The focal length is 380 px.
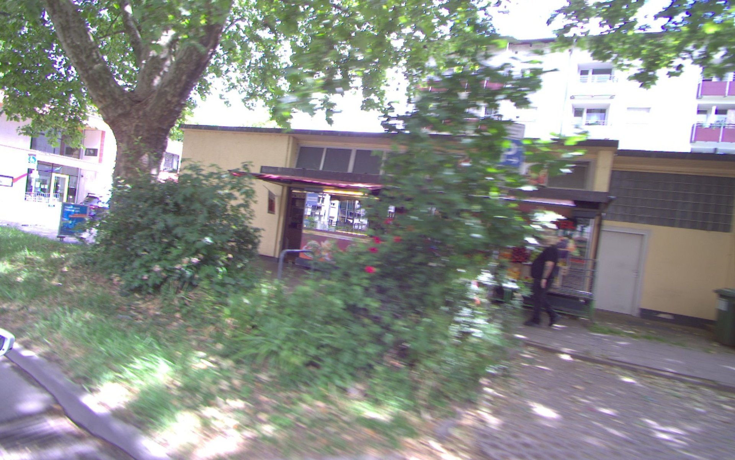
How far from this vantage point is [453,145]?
3681mm

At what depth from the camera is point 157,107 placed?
701cm

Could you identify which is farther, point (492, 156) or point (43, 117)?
point (43, 117)

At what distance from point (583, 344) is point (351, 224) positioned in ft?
39.4

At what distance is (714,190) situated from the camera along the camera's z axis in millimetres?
8864

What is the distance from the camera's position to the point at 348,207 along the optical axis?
16900 millimetres

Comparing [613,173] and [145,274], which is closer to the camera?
[145,274]

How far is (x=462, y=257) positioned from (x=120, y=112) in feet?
22.1

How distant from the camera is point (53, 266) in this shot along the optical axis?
5.94 metres

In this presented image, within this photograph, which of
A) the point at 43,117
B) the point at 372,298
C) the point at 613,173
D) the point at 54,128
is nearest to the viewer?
the point at 372,298

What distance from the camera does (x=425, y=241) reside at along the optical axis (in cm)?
414

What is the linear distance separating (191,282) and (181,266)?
1.08ft

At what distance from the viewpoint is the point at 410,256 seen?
14.0 feet

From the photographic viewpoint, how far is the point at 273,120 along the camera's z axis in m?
3.43

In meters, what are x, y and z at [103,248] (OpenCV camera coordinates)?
(-4.61, 0.15, 6.57)

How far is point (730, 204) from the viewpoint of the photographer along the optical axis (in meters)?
8.82

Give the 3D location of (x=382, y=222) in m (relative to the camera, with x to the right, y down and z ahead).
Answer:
(0.18, -0.23, 5.16)

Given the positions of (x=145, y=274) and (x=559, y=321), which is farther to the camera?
(x=559, y=321)

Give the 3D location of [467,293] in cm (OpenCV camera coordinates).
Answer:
(94, 49, 361)

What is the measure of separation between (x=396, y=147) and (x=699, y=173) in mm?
8354

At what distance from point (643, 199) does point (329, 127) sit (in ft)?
30.5

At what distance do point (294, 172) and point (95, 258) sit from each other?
5.58 m

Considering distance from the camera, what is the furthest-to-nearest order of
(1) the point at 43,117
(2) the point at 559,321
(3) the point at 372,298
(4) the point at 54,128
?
1. (4) the point at 54,128
2. (1) the point at 43,117
3. (2) the point at 559,321
4. (3) the point at 372,298
